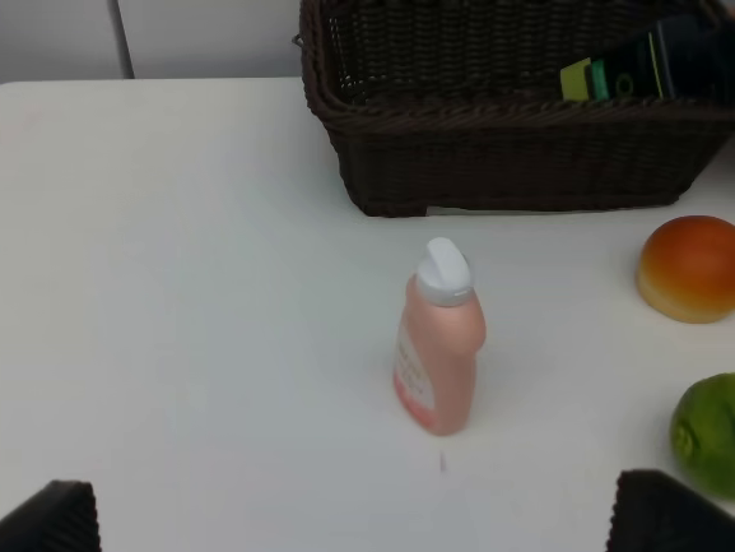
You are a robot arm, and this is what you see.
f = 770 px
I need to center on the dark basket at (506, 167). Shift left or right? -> Right
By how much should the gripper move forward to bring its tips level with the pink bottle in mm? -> 230 mm
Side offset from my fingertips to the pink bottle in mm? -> 48 mm right
